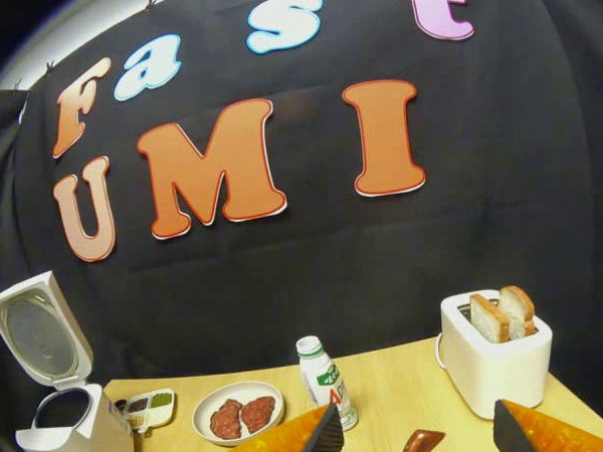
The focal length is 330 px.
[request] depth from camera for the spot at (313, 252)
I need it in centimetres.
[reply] 74.1 centimetres
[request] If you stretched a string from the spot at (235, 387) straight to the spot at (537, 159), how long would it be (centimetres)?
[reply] 95.9 centimetres
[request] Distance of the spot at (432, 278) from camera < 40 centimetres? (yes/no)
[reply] no
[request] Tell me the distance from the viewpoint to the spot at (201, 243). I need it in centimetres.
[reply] 77.9 centimetres
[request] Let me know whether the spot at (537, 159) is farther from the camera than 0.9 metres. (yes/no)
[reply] no
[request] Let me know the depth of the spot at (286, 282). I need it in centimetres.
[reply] 76.0 centimetres
